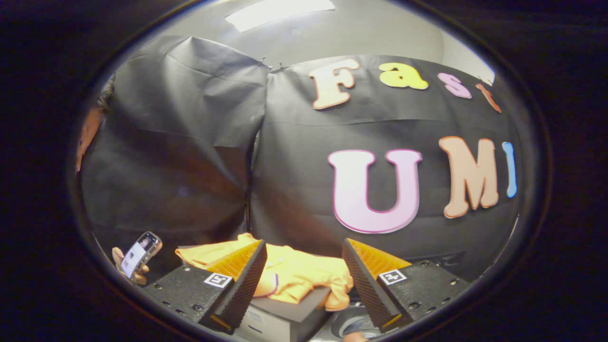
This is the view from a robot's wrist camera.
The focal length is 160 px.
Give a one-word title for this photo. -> Gripper
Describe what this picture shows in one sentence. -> A fisheye view shows a two-fingered gripper in front of an orange-yellow cloth lying on a box, with colorful letters on a dark backdrop behind it and a hand holding a phone at the left.
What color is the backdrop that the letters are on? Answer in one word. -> Black
For this image, is the spot at pixel x=432, y=235 less than 100 mm away from the camera? Answer yes or no. -> No
Is the distance from the camera to the spot at pixel x=208, y=88 smaller than the distance from the camera to the orange garment at x=294, y=277? Answer yes or no. -> No
